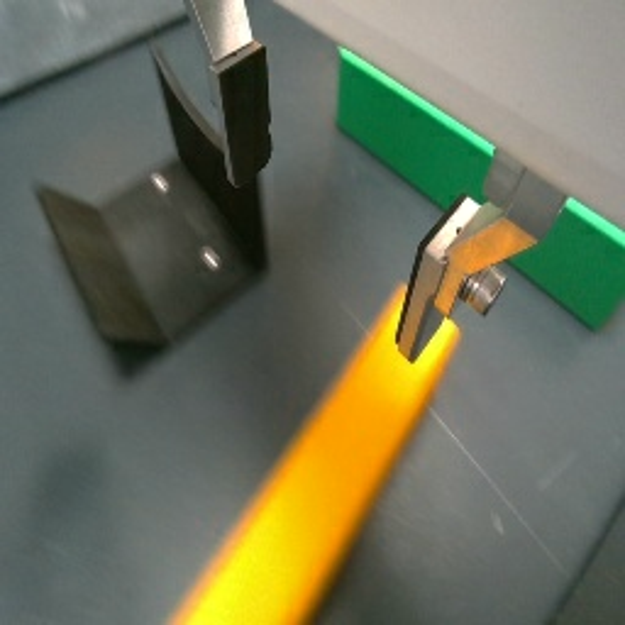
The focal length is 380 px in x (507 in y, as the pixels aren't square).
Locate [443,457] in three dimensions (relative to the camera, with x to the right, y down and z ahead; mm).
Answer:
(74, 59, 205)

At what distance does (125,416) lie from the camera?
0.218 metres

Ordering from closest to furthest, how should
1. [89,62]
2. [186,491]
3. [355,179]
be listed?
1. [186,491]
2. [355,179]
3. [89,62]

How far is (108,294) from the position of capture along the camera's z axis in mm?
224

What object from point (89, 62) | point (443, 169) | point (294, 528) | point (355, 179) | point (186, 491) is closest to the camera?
point (294, 528)

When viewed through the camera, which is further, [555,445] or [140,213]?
[140,213]

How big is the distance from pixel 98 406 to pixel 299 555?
146mm

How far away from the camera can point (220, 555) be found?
0.608 ft

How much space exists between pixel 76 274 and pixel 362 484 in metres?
0.180

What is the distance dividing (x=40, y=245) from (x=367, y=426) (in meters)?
0.262

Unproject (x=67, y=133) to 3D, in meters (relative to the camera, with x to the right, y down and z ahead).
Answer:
(-0.214, -0.121, 0.339)

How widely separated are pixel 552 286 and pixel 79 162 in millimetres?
370

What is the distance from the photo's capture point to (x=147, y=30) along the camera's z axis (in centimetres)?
40.6

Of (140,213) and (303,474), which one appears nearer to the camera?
(303,474)

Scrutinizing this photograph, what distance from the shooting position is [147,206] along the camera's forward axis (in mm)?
284

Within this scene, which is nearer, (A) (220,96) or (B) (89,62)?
(A) (220,96)

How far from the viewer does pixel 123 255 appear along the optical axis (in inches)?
10.36

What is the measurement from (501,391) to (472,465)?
4.1 cm

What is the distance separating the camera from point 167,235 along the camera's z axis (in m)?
0.271

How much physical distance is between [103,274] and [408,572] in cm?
21.2

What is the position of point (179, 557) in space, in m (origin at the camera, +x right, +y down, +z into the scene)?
(-0.062, 0.090, 0.185)

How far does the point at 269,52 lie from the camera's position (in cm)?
39.5

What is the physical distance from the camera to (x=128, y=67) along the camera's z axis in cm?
38.7
